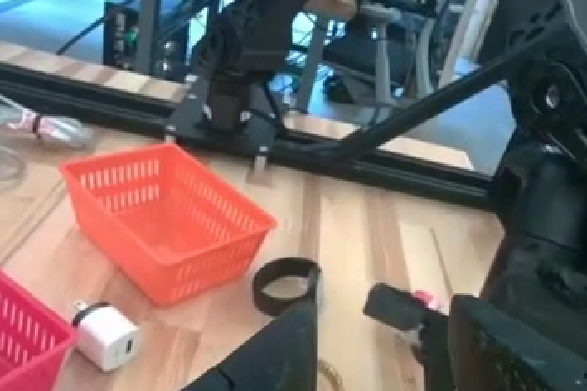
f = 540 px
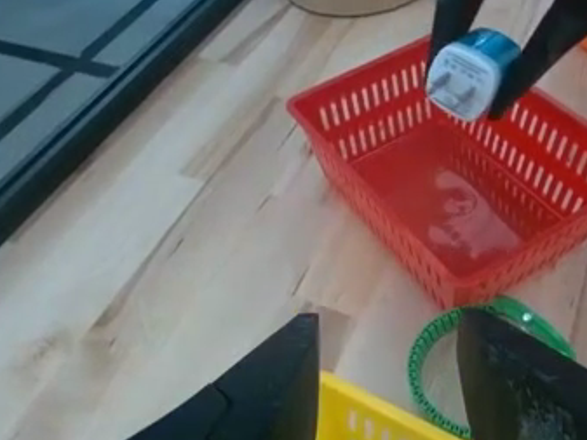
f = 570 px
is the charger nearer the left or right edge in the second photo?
Right.

